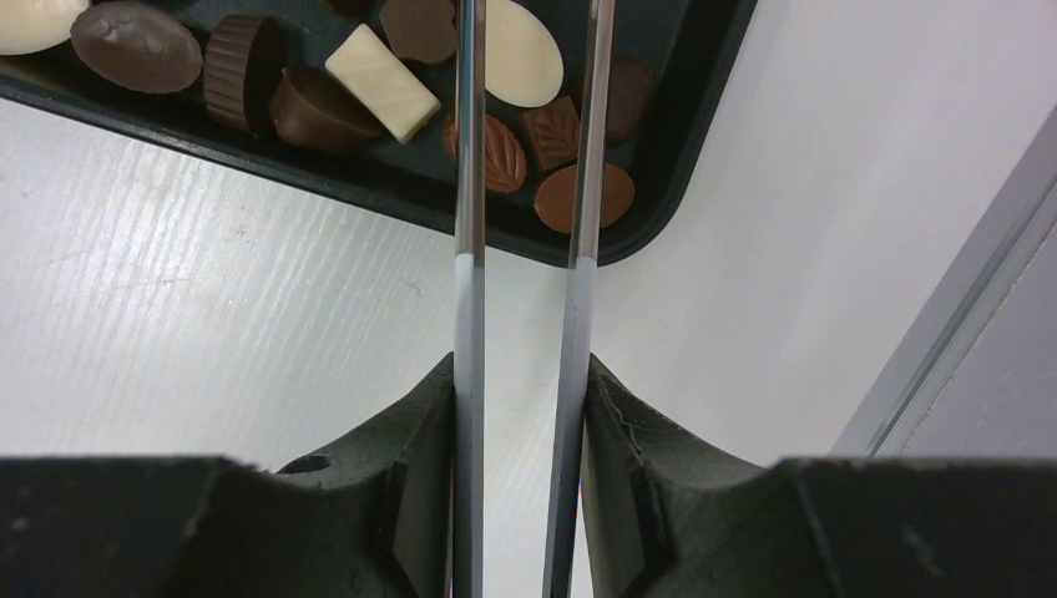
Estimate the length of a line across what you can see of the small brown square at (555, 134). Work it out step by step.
True size ≈ 2.0 cm
Endpoints: (545, 106), (566, 162)
Size in pixels = √((566 − 545)² + (162 − 106)²) = 60 px
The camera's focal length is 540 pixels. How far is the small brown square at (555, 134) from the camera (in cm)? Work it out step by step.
Depth = focal length × true size ÷ size in pixels = 540 × 2.0 ÷ 60 = 18.0 cm
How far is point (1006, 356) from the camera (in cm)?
28.3
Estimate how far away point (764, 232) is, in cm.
22.3
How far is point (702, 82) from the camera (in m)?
0.183
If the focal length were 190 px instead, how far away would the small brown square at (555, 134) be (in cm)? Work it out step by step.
Depth = focal length × true size ÷ size in pixels = 190 × 2.0 ÷ 60 = 6.3 cm
